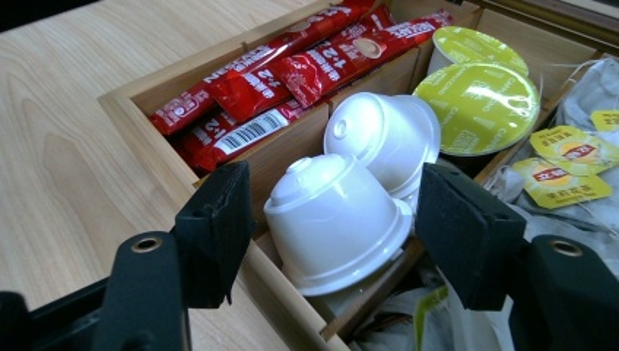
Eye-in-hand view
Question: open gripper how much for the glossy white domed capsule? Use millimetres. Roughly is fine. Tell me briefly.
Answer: That'd be about 38 millimeters.

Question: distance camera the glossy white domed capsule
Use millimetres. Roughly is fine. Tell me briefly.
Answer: 88 millimeters or so.

